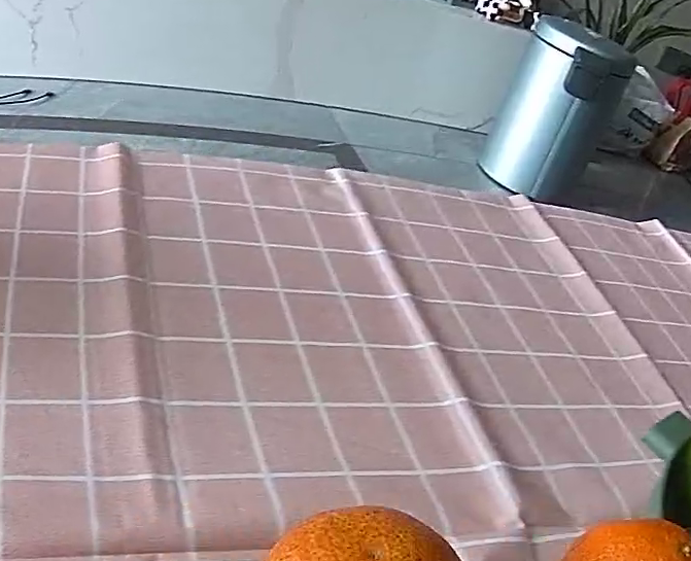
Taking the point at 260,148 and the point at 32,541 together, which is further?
the point at 260,148

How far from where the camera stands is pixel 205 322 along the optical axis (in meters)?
0.41

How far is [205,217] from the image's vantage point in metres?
0.50

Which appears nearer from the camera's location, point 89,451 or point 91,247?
point 89,451

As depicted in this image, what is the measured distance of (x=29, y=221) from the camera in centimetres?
44.5

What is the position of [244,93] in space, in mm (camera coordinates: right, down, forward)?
(-237, -447, 1774)

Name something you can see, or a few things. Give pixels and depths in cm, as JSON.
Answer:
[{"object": "pink checked tablecloth", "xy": [58, 358], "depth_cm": 35.9}]

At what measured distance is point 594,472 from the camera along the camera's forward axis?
40.5 centimetres

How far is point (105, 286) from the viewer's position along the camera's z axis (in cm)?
41.3

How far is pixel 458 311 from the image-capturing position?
49.6 centimetres

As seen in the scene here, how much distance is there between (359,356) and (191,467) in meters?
0.13

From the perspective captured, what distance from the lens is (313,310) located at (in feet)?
1.48

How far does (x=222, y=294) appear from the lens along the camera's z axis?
0.44 m

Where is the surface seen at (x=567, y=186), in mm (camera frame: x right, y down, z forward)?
(525, -234, 1777)

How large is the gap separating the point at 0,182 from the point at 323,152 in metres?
1.20

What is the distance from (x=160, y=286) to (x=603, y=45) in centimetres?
145.9

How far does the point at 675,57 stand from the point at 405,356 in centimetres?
236.7
